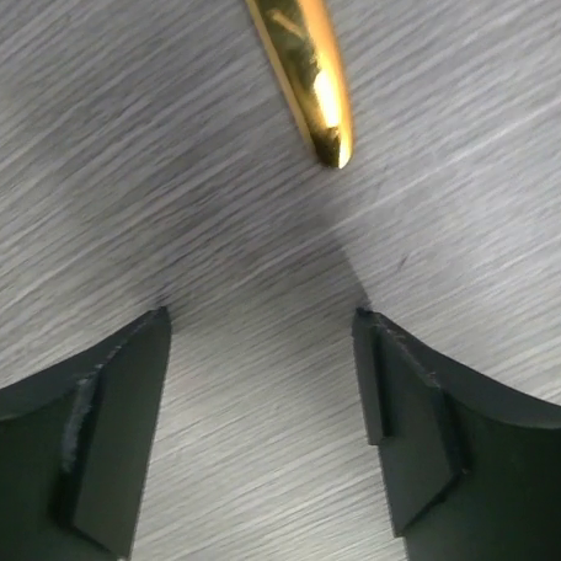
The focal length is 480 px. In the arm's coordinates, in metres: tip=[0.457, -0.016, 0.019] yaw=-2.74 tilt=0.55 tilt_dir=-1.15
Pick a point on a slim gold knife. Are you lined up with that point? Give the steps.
Slim gold knife: at (284, 0)
Where the gripper would land: (262, 318)
Gap right in the picture: about 0.006 m
Gap up in the picture: about 0.088 m
Picture right, in the arm's axes = (cos(yaw), sin(yaw)) = (cos(-2.74), sin(-2.74)) = (-0.920, -0.391)
Picture up, in the arm's axes = (-sin(yaw), cos(yaw)) = (0.391, -0.920)
Move = gap right * picture right + gap up * picture up = 0.006 * (-0.920, -0.391) + 0.088 * (0.391, -0.920) = (0.029, -0.083) m
Goal = tip + move = (0.457, -0.016) + (0.029, -0.083) = (0.486, -0.099) m
Length of the move = sqrt(0.029^2 + (-0.083)^2) = 0.088 m
Lined up (within 0.02 m)? 0.088 >= 0.02, so no
